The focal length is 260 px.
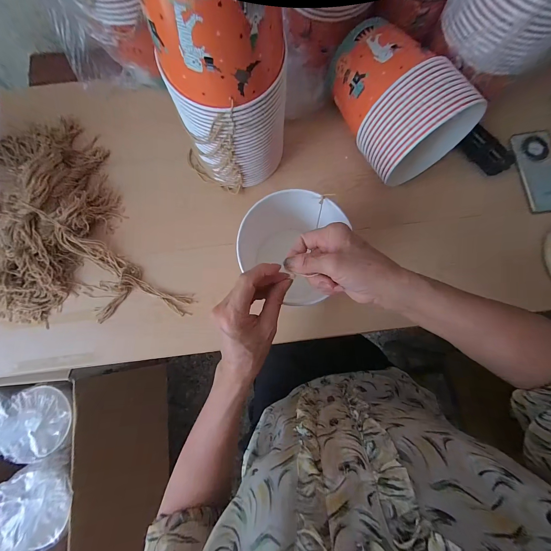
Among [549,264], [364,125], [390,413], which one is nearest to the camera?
[390,413]

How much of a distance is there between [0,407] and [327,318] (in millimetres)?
819

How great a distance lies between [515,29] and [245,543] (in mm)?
634

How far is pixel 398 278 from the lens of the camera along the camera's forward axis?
25.8 centimetres

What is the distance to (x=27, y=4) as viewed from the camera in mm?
490

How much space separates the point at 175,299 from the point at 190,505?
0.297 m

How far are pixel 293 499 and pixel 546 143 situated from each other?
0.714m

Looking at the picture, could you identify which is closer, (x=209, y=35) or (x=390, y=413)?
(x=209, y=35)

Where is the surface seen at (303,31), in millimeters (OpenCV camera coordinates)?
(47, -412, 435)

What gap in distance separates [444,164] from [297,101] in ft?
1.024

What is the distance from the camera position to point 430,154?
0.447m

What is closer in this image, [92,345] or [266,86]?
[266,86]

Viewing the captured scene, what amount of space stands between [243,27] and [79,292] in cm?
49.0

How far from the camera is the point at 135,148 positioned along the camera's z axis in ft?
1.711

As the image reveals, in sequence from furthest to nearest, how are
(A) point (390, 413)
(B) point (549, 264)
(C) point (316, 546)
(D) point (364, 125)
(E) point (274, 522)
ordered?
(B) point (549, 264) → (D) point (364, 125) → (A) point (390, 413) → (E) point (274, 522) → (C) point (316, 546)

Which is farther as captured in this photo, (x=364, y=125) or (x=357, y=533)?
(x=364, y=125)

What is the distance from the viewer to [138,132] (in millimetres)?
525

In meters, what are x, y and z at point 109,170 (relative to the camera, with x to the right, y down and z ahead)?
(-0.330, -0.209, 0.512)

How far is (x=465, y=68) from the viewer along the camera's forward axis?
387 millimetres

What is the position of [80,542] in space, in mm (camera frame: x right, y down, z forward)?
(-432, 593, 571)

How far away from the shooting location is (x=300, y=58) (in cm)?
46.3

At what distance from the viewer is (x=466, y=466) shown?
224mm

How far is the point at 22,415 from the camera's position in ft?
1.967
